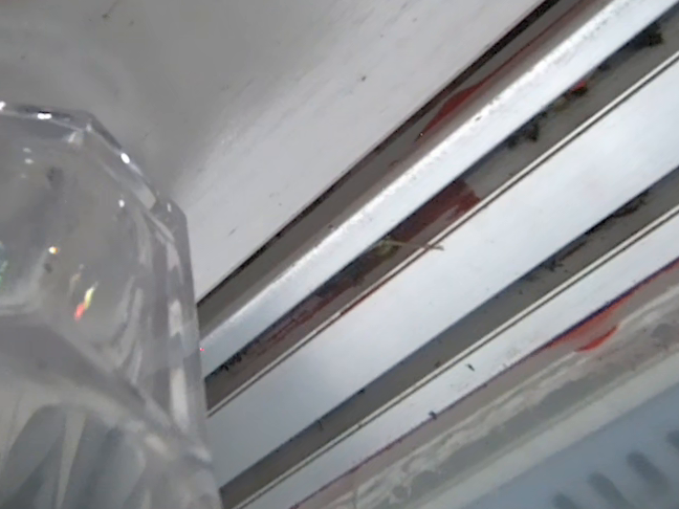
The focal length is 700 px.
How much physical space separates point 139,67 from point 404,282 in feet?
0.250

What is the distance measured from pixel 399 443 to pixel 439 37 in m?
0.103

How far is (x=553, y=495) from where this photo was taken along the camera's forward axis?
8.34 inches

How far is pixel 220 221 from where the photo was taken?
0.154m

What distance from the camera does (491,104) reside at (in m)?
0.147

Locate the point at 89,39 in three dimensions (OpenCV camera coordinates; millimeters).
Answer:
(-48, -39, 126)

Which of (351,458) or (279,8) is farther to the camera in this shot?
(351,458)

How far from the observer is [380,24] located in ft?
0.441

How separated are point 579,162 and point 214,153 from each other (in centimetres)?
7.6

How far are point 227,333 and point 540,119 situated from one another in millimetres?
82

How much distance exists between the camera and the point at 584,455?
20.4cm

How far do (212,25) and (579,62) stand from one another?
71 millimetres

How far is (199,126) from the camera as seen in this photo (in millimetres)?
140

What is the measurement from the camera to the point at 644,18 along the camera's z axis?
0.465 ft

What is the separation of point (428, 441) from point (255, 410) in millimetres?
45

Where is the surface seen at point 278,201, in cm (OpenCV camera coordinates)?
(-1.4, -1.1, 15.3)

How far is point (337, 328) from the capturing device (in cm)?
17.4

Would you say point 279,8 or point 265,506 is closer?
point 279,8

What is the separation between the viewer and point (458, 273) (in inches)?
6.69

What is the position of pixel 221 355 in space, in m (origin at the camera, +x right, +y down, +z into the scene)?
(-0.030, 0.023, 0.174)
